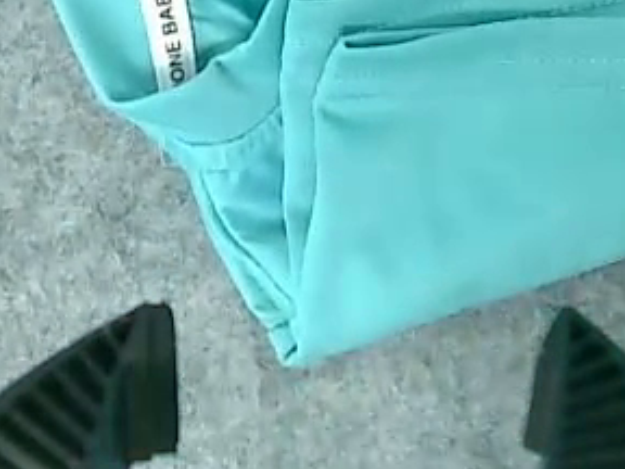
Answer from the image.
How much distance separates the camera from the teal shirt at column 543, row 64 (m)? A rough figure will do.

0.22

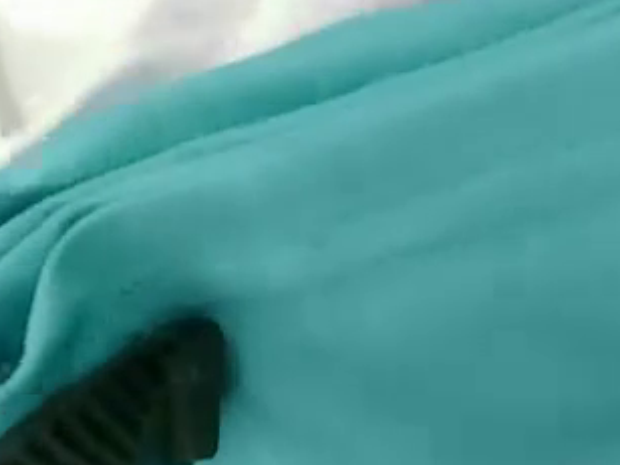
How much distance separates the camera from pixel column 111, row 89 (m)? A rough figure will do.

0.11

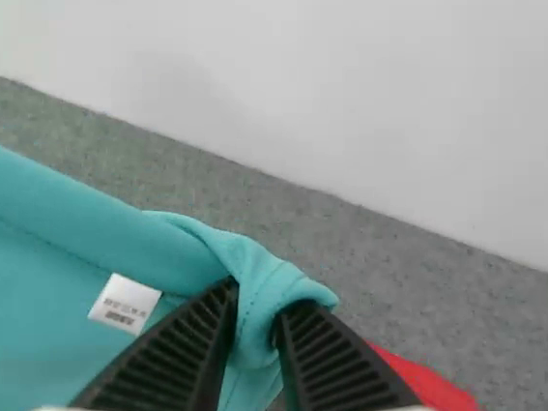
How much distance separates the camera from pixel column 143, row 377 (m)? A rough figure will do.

0.09

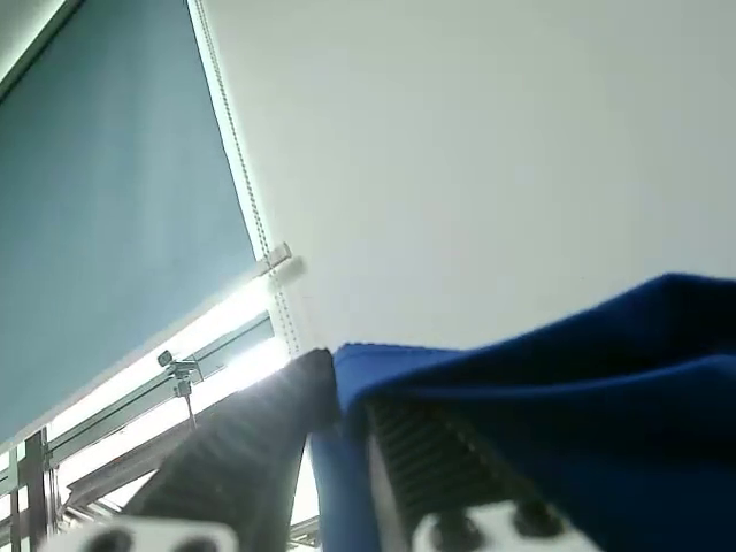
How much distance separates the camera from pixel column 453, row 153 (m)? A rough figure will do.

0.78

